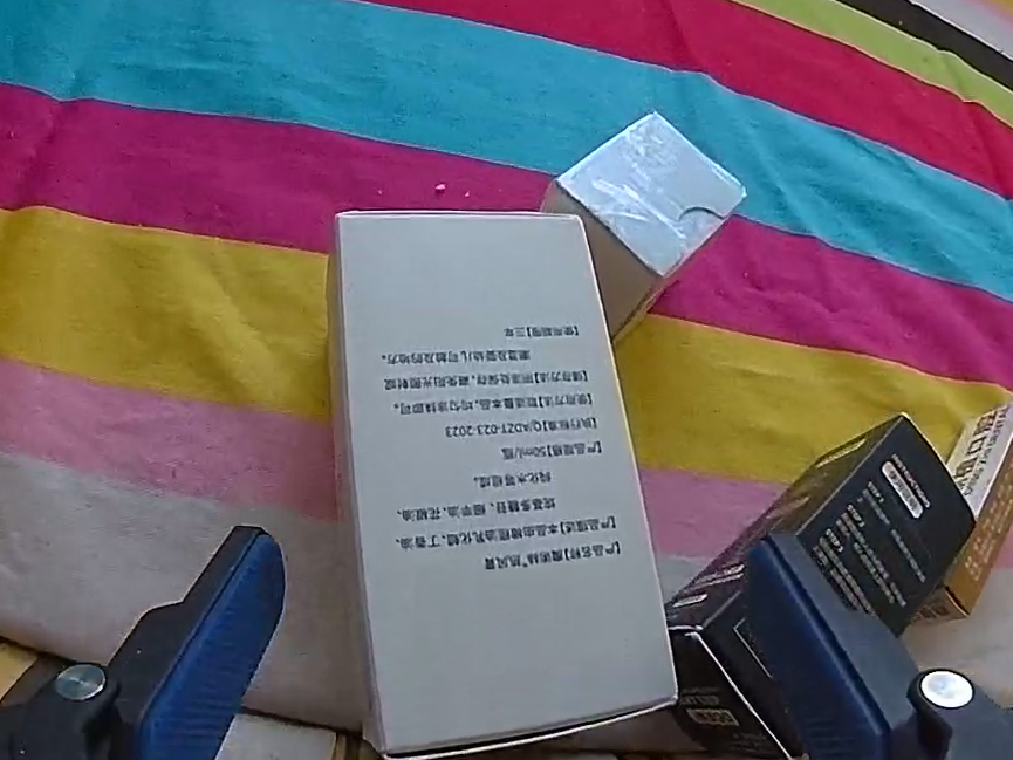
What's the tall beige box at x=493, y=507's width? Reply in plain English.
Answer: The real-world width of the tall beige box at x=493, y=507 is close to 4.9 centimeters.
